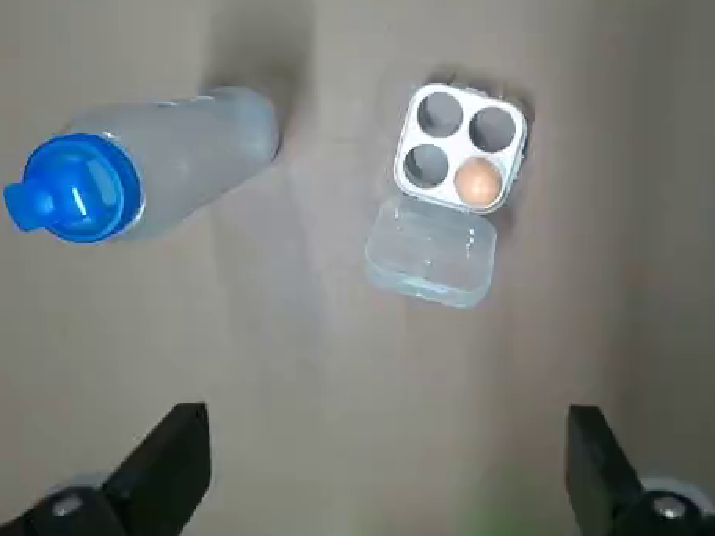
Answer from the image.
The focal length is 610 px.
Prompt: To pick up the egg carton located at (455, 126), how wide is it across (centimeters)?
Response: 10.5 cm

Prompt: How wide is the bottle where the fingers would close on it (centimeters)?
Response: 8.5 cm

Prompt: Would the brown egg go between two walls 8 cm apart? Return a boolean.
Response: true

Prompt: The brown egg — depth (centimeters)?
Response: 51.6 cm

